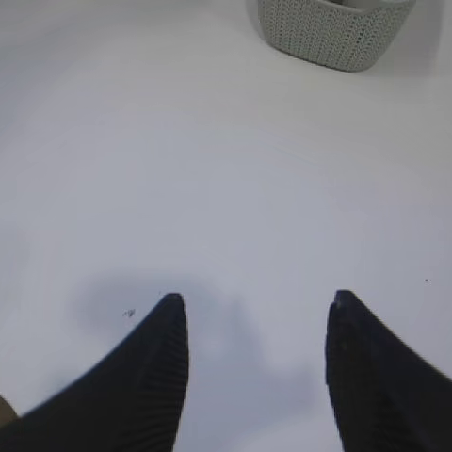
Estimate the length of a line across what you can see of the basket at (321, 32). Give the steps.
True size ≈ 12.5 cm
Opposite edges: (265, 35), (395, 35)
Apparent size = 395 − 265 = 130 px
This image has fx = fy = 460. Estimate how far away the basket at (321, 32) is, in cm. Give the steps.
Depth = focal length × true size ÷ apparent size = 460 × 12.5 ÷ 130 = 44.2 cm
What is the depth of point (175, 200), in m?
0.369
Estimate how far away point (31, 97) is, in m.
0.404
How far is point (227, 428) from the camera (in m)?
0.290
